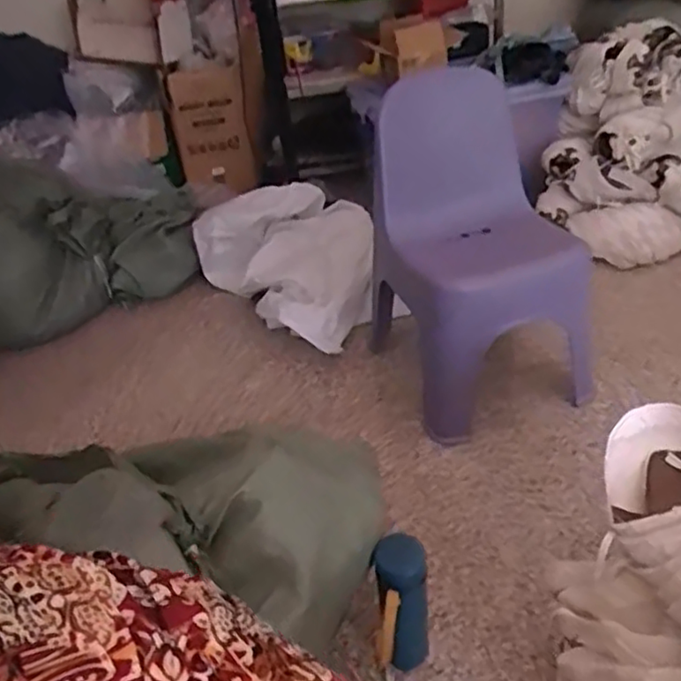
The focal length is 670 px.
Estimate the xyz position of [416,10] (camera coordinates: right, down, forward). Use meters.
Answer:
(0.220, -0.952, 1.921)

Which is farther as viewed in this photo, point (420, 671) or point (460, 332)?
point (460, 332)

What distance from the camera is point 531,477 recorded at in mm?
1145

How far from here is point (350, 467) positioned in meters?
0.941

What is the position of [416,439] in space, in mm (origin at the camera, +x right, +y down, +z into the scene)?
(140, 183, 1227)

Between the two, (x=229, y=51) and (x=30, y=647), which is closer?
(x=30, y=647)

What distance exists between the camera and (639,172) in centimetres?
163.4

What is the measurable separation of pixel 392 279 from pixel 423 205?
0.153 m

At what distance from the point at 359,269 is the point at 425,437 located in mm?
418

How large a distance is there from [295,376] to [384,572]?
61.6cm

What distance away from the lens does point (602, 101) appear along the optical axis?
167.4 centimetres

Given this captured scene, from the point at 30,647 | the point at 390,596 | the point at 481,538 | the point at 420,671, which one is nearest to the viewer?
the point at 30,647

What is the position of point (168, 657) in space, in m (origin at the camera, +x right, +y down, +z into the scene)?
(-0.064, 0.118, 0.248)

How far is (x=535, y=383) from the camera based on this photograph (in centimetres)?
133.9

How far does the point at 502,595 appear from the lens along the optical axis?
974 mm

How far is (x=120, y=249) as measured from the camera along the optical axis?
156.6cm

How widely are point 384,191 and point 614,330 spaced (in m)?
0.588

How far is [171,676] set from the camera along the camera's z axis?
0.809 ft

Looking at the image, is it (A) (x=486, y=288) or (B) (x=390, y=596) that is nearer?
(B) (x=390, y=596)

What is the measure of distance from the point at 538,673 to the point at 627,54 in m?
1.410

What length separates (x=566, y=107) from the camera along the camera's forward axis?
1739mm

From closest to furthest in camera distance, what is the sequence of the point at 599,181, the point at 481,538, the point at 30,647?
the point at 30,647, the point at 481,538, the point at 599,181

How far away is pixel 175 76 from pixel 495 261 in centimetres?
91.1
